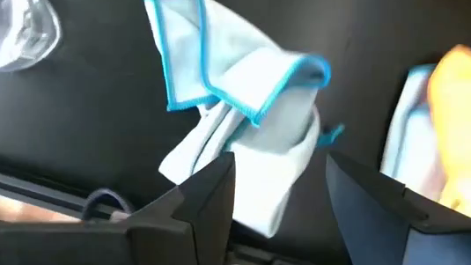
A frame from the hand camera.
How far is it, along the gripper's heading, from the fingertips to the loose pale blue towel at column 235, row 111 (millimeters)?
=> Roughly 99 mm ahead of the tips.
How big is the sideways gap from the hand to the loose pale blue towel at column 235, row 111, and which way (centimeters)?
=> Around 2.5 cm to the left.
